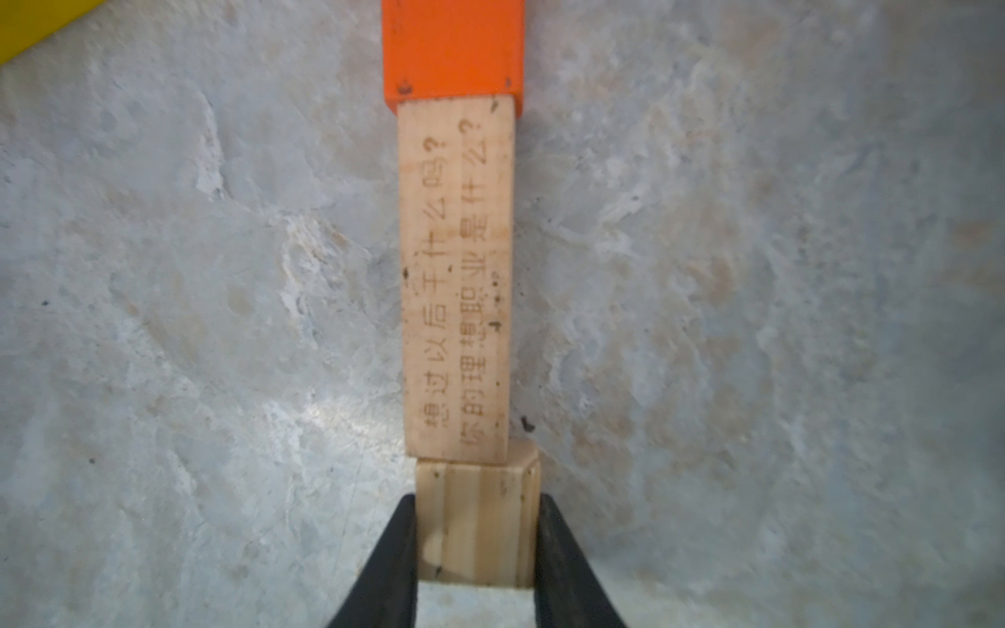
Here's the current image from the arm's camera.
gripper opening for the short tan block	2.9 cm
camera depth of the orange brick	7.2 cm
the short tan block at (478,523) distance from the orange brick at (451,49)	9.8 cm
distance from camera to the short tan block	8.4 cm
